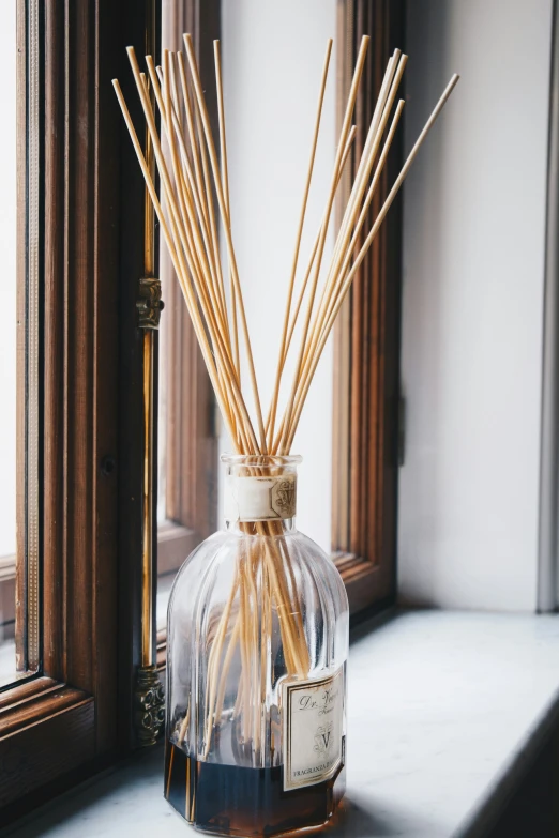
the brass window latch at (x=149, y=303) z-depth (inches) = 29
